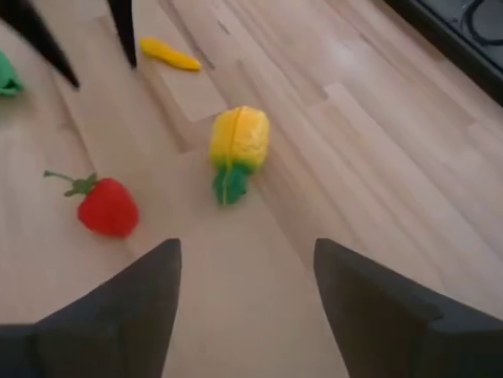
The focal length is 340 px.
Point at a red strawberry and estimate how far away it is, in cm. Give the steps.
Position in the image: (109, 206)
Opposite edges: (78, 212), (111, 178)
Apparent size = sqrt((111 - 78)^2 + (212 - 178)^2) = 47 px
True size ≈ 3.3 cm
Distance from the camera = focal length * true size / apparent size = 340 * 3.3 / 47 = 23.9 cm
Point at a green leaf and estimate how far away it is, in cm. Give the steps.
Position in the image: (231, 183)
Opposite edges: (225, 204), (235, 164)
Apparent size = sqrt((235 - 225)^2 + (204 - 164)^2) = 41 px
True size ≈ 3.3 cm
Distance from the camera = focal length * true size / apparent size = 340 * 3.3 / 41 = 27.4 cm
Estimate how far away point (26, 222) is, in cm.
26.5
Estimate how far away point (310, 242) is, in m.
0.270
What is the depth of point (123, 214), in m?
0.251
